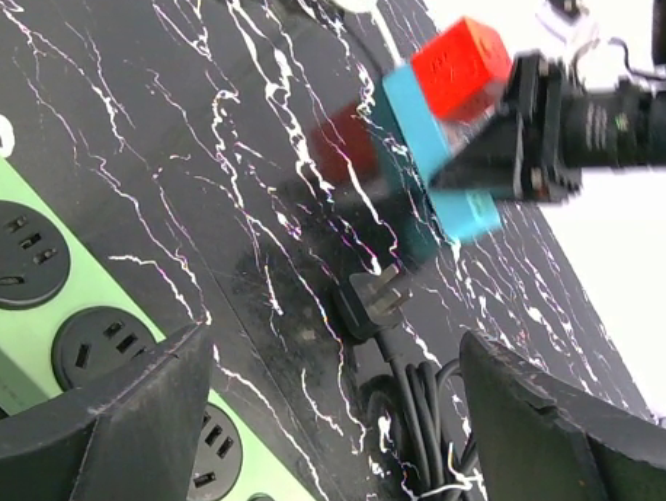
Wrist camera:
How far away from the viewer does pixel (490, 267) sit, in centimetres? I'd say 51.4 cm.
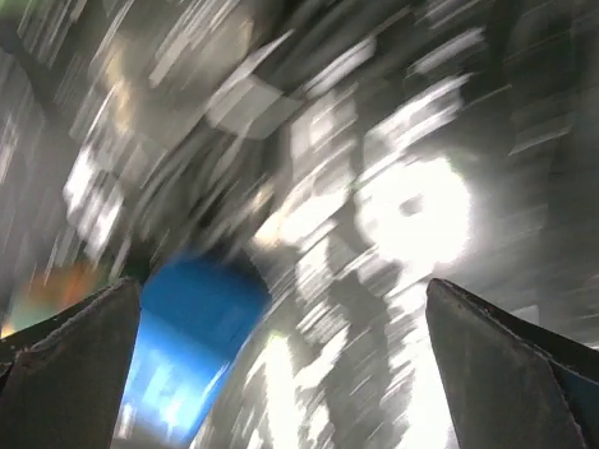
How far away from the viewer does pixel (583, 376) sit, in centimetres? I'd say 7.8 cm.
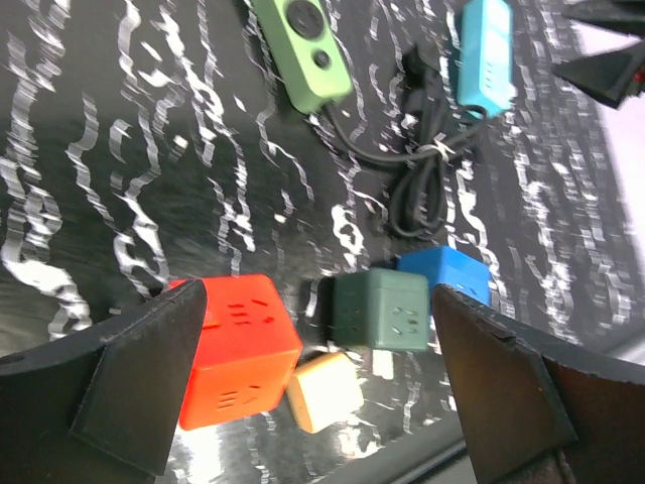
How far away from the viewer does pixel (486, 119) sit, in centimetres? I'd say 43.2 cm.
